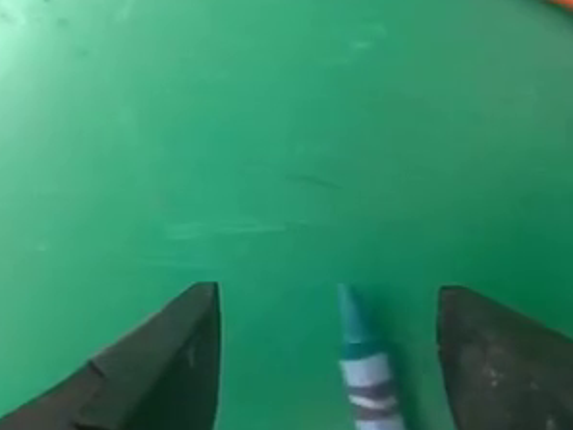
How far away does pixel (81, 180) sit from the point where this was shot?
A: 78 millimetres B: 146 millimetres
B
How far away does pixel (546, 80) sit from the point where this was shot?
A: 108 millimetres B: 76 millimetres C: 54 millimetres
A
How far away does pixel (97, 359) sit from the point where this was shot?
A: 36 millimetres B: 75 millimetres
B
How far away does pixel (556, 209) sit from the point where this was shot?
A: 830 millimetres B: 214 millimetres C: 109 millimetres D: 422 millimetres
C
How far away does pixel (139, 346) sit from the point where this was shot?
A: 79 millimetres B: 134 millimetres
A
How far away does pixel (456, 349) sit from the point where this was shot?
A: 418 millimetres B: 869 millimetres C: 201 millimetres D: 97 millimetres
D
I'd like the distance from the camera to pixel (510, 349).
A: 80 millimetres B: 50 millimetres
A
Find the real distance, not the image one, between pixel (97, 359) and pixel (81, 180).
A: 349 millimetres B: 130 millimetres C: 213 millimetres D: 80 millimetres
D
